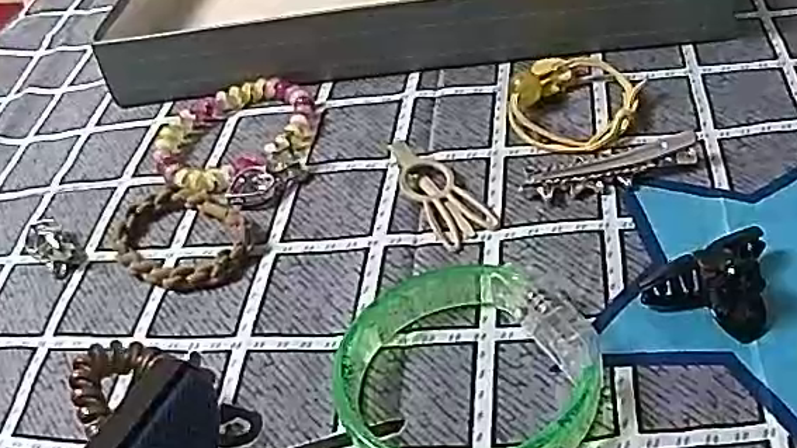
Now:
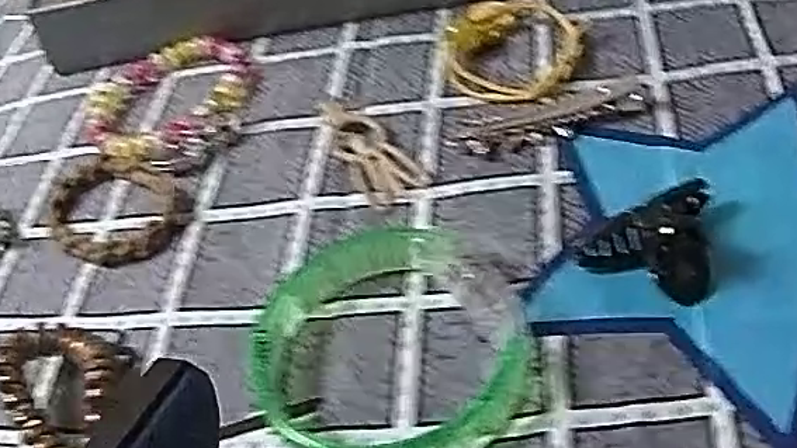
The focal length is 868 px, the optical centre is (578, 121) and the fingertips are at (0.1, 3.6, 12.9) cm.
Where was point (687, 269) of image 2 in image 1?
[744, 309]
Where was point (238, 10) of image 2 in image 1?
[302, 54]
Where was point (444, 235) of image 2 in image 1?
[514, 272]
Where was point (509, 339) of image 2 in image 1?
[582, 368]
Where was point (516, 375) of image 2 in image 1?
[589, 402]
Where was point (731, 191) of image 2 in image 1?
[781, 240]
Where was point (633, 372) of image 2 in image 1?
[696, 401]
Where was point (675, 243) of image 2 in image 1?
[735, 284]
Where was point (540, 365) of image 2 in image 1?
[611, 393]
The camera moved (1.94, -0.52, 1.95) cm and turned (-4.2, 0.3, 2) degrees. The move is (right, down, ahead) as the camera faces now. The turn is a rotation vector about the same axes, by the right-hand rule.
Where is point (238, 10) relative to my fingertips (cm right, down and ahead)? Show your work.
Same point in image 1: (302, 54)
Lens distortion: too large to triangulate
Estimated depth ~ 33.6 cm
Right of the camera ~ -14.0 cm
Down from the camera ~ -4.6 cm
From the fingertips = (right, down, depth) - fingertips = (-14.0, -4.6, 33.6) - (0.1, 3.6, 12.9) = (-14.1, -8.2, 20.7) cm
Is that point where the fingertips would close? no
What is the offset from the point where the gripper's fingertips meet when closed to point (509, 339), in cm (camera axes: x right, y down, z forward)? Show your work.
Same point in image 1: (582, 368)
Lens distortion: small
Without the rotation = (582, 368) rotated by (4.2, -0.3, -2) degrees = (585, 300)
Parallax in x = 585 - 509 = 76 px
Pixels from centre = 585 - 578 = 7 px
Depth = (focal length * move right - pixels from centre * move ahead) / parallax = (868 * 1.94 - 7 * 1.95) / 76 = (1683.92 - 13.65) / 76 = 1670.27 / 76 = 22.0 cm
Right of the camera ~ -1.8 cm
Down from the camera ~ 5.7 cm
From the fingertips = (right, down, depth) - fingertips = (-1.8, 5.7, 22.0) - (0.1, 3.6, 12.9) = (-1.9, 2.1, 9.1) cm
Is that point where the fingertips would close? no
